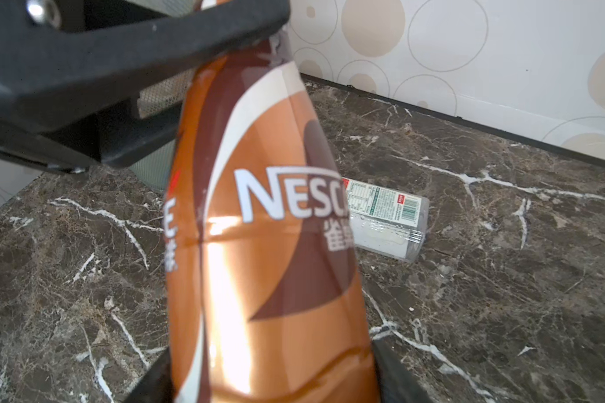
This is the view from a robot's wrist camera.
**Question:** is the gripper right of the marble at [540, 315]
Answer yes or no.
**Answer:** no

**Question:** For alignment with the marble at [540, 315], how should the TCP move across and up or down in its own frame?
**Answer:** right by 26.2 cm / down by 14.8 cm

